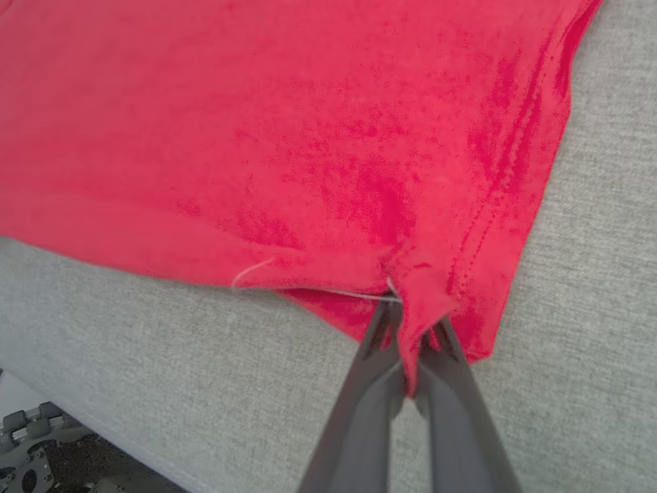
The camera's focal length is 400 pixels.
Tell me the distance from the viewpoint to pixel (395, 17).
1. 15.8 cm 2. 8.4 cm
1
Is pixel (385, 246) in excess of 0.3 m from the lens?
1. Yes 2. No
2
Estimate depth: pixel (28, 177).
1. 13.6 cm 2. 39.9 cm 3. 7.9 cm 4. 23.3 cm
4
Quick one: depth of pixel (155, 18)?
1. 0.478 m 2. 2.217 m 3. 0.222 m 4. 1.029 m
3
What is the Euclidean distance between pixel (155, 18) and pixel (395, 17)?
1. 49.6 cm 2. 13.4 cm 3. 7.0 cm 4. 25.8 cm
2
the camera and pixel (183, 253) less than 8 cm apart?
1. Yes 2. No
2
